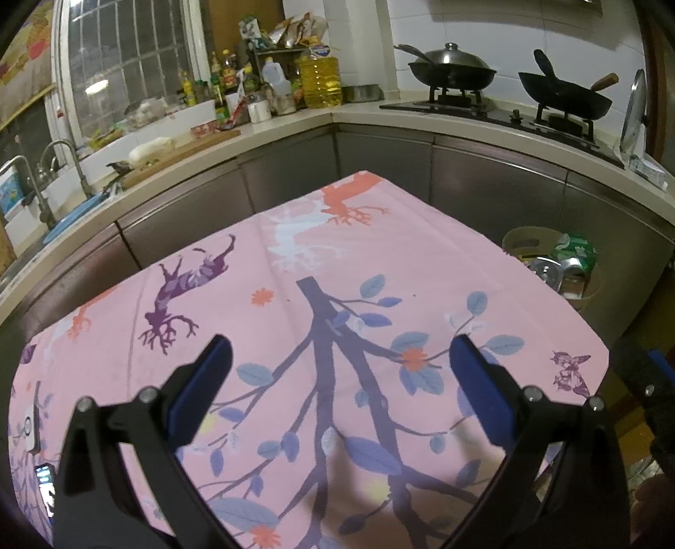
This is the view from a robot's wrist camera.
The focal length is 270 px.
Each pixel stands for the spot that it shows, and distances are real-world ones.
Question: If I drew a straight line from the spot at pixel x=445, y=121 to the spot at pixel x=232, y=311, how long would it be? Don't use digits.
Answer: six hundred thirty-six millimetres

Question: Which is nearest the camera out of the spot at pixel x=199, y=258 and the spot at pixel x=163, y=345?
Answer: the spot at pixel x=163, y=345

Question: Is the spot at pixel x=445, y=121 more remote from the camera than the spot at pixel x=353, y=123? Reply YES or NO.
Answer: NO

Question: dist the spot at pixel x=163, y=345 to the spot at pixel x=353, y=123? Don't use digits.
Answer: eight hundred twenty-eight millimetres

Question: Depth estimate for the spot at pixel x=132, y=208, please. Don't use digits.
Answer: four hundred ninety-three millimetres

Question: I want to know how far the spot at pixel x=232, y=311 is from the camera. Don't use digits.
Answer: three hundred twenty-eight millimetres

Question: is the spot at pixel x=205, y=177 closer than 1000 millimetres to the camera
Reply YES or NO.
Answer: YES

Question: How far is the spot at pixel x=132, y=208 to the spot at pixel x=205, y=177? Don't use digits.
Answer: two hundred sixteen millimetres

